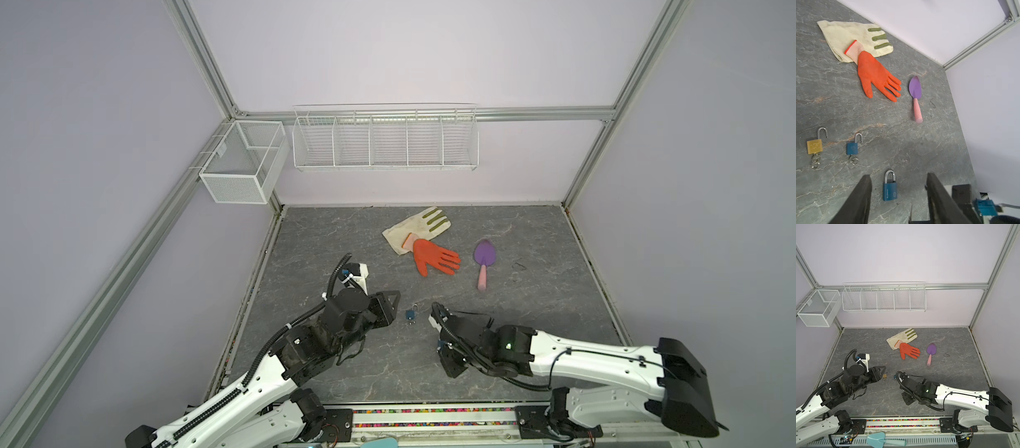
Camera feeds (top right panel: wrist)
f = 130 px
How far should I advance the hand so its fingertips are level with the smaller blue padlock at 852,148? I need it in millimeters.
164 millimeters.
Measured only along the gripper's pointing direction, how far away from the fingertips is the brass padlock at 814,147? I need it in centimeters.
13.2 centimeters.
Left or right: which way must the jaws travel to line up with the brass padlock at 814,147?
Left.
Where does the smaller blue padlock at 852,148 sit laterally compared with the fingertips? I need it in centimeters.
Left by 10.1 centimeters.
